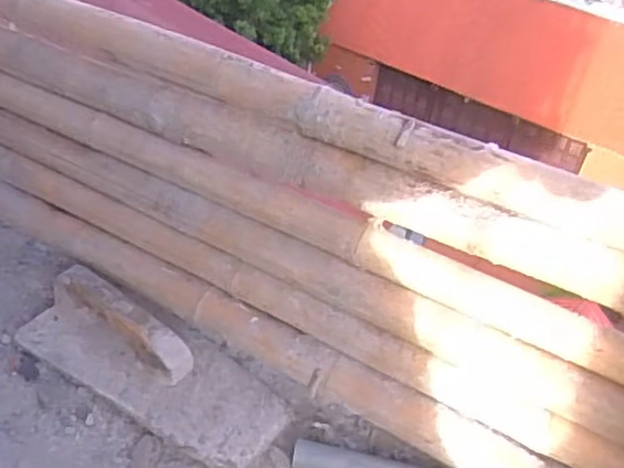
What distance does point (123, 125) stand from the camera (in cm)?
65.2

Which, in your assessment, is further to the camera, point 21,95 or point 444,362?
point 21,95

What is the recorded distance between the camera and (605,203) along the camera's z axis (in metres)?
0.482

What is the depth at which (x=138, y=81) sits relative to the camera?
0.638 m

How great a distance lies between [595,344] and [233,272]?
12.78 inches

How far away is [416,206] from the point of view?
54.9 centimetres

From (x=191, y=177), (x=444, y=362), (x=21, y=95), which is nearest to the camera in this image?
(x=444, y=362)

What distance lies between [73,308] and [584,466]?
1.651ft

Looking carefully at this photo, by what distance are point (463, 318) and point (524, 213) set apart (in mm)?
105

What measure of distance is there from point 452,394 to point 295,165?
24.3 cm

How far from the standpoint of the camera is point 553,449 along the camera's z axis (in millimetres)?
541

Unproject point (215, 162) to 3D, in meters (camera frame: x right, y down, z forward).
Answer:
(-0.090, -0.066, 0.617)

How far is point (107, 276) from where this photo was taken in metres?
0.685

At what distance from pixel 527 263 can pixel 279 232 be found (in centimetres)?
21.7

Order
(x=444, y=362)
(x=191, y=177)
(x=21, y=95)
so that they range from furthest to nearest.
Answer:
(x=21, y=95) > (x=191, y=177) > (x=444, y=362)

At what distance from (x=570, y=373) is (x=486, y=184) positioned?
0.163 meters

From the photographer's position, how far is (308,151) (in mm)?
576

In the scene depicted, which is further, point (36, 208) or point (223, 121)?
point (36, 208)

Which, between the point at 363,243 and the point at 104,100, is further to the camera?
the point at 104,100

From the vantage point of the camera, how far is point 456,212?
53.1 cm

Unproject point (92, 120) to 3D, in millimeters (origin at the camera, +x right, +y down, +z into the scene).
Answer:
(-223, -115, 671)

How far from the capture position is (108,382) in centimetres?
62.9

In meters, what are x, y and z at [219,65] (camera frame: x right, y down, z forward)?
(-0.083, -0.150, 0.592)
